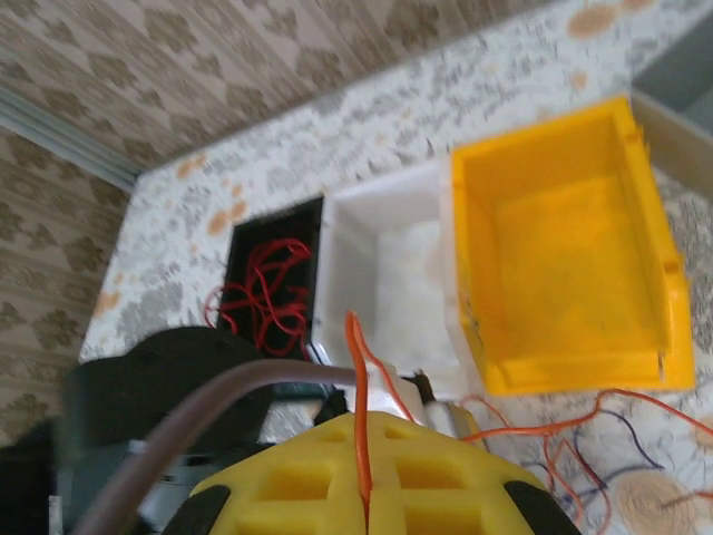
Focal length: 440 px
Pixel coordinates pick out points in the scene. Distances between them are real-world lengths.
distance from the spot at (103, 466) to the spot at (638, 103) is roughly 0.33 m
The estimated distance from the yellow bin @ (564, 368) to the spot at (428, 331) is 0.13 m.
The yellow bin @ (564, 368) is more remote from the camera than the spot at (103, 466) by 0.14 m.
